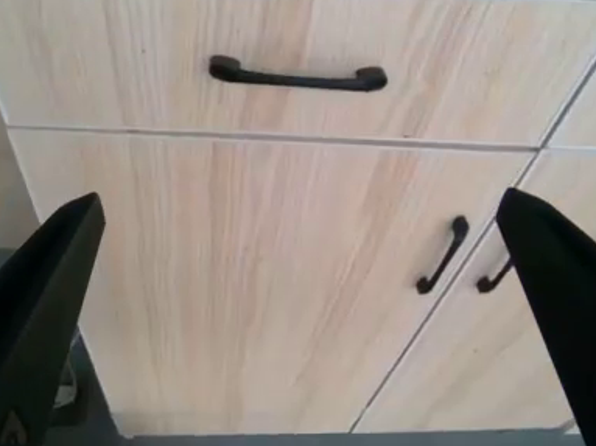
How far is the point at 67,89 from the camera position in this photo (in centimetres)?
39.0

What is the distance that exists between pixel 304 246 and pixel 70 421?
85.5 cm

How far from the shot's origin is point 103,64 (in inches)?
14.86

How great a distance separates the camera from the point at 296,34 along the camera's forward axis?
1.269 ft

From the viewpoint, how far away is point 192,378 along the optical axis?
93.1cm

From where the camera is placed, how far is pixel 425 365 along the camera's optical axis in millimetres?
1032

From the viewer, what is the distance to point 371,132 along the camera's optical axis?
48.6cm

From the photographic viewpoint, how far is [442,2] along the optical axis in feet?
1.27

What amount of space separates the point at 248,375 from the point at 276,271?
1.222ft

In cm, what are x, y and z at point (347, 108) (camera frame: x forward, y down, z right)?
(45.5, -10.1, 4.3)

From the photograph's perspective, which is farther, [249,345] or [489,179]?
[249,345]

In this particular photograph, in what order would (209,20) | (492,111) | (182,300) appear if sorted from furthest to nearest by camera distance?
(182,300) → (492,111) → (209,20)

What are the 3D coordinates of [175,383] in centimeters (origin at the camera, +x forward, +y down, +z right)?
(94.0, 30.1, -23.0)

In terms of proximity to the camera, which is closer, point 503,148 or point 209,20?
point 209,20

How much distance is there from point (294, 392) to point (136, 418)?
1.128 ft

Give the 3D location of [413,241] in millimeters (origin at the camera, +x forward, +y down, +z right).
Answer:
(655, 24, 144)

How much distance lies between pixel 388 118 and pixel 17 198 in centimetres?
103.3

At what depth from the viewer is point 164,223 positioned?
0.55m

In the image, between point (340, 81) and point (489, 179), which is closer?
point (340, 81)

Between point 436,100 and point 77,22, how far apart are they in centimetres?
30.1

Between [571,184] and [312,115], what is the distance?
1.144 feet

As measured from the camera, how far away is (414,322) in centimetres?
87.1

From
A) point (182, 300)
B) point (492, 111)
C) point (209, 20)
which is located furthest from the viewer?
point (182, 300)
